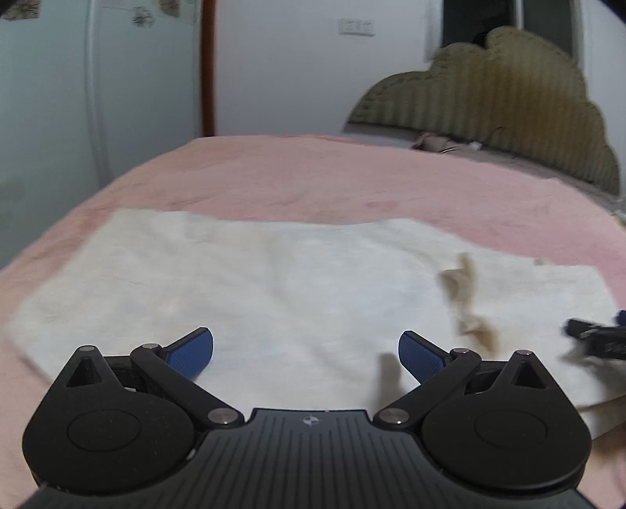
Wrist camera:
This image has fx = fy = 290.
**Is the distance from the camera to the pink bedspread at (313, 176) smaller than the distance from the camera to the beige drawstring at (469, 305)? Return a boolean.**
false

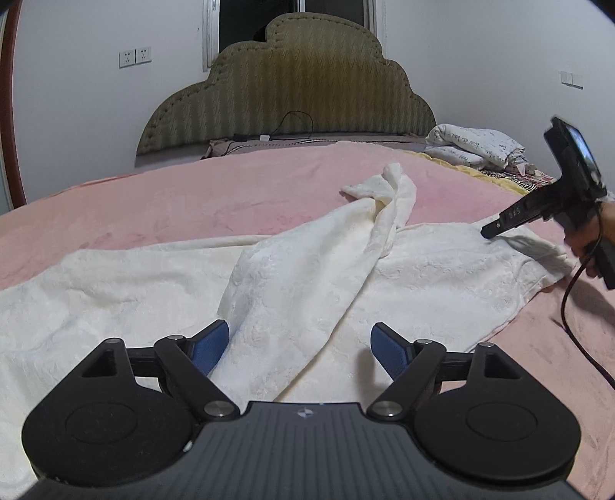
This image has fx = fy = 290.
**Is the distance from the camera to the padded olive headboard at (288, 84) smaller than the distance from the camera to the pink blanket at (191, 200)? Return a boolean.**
false

